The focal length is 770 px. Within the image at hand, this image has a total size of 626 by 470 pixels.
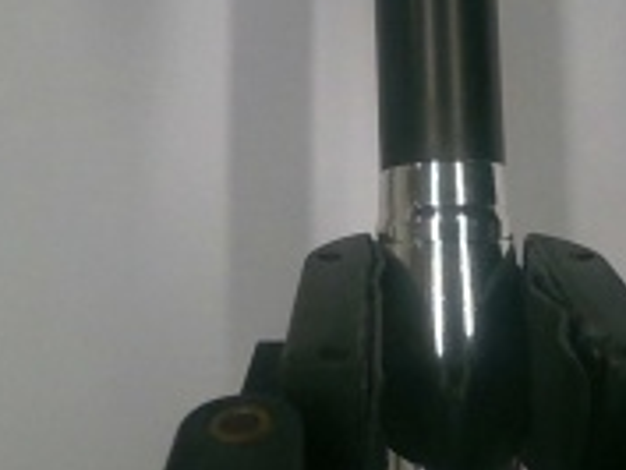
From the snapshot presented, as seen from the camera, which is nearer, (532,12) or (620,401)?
(620,401)

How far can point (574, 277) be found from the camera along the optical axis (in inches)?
3.08

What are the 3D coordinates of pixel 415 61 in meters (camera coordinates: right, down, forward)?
(0.011, -0.019, 0.083)

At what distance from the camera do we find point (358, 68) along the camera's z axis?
0.175 metres

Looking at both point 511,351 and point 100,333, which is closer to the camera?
point 511,351

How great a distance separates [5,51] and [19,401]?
8.2cm

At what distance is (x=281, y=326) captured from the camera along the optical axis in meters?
0.180

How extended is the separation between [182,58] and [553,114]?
0.086 m

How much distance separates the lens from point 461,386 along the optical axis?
0.251 feet

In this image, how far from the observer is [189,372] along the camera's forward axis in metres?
0.183

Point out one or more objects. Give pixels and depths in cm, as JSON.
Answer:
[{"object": "chrome ferrule", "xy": [443, 224], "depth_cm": 7.9}]

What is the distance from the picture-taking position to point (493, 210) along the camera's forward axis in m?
0.081

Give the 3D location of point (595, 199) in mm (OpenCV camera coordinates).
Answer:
(64, -8, 170)

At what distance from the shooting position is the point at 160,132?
18.1 cm

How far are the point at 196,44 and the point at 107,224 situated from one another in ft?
0.152

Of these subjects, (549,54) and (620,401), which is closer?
(620,401)

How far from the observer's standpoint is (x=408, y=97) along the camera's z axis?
83 mm

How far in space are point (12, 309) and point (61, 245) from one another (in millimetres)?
19
